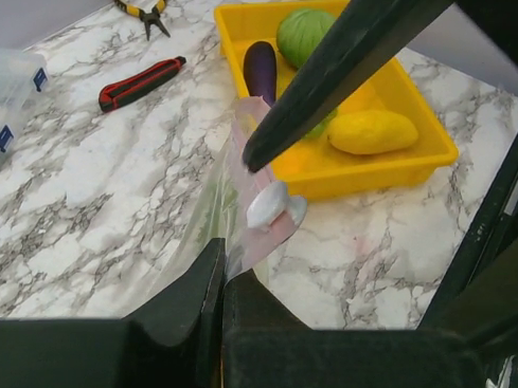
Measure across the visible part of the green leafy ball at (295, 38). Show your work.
True span: about 8.2 cm
Opposite edges: (284, 55), (316, 9)
Span in the image = sqrt((316 - 284)^2 + (55 - 9)^2) = 56 px
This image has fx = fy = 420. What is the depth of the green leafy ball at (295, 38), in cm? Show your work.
Depth = focal length * true span / span in the image = 420 * 8.2 / 56 = 61.5 cm
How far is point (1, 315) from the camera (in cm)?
42.0
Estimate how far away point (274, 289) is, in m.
0.455
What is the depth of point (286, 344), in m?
0.032
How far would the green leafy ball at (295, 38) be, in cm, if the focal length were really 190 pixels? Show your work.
Depth = focal length * true span / span in the image = 190 * 8.2 / 56 = 27.8 cm
